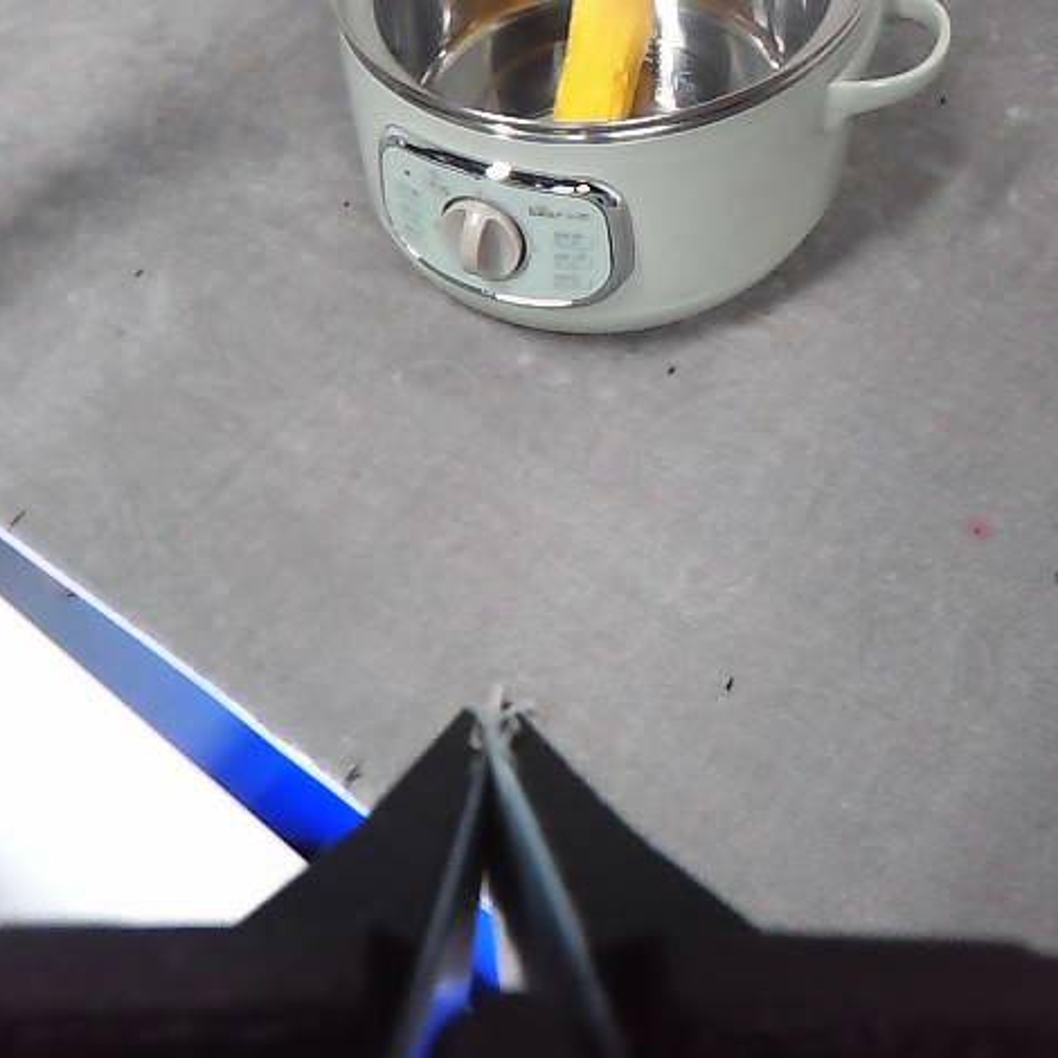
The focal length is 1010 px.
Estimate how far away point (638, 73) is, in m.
0.52
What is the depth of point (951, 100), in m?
0.57
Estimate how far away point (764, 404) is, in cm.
48.7
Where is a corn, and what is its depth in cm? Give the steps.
Location: (606, 55)
Opposite edges: (565, 53), (642, 67)
Size in the image = sqrt((642 - 565)^2 + (67 - 53)^2) = 78 px
Actual size: about 4.0 cm
Distance from the camera = focal length * actual size / size in the image = 1010 * 4.0 / 78 = 51.8 cm
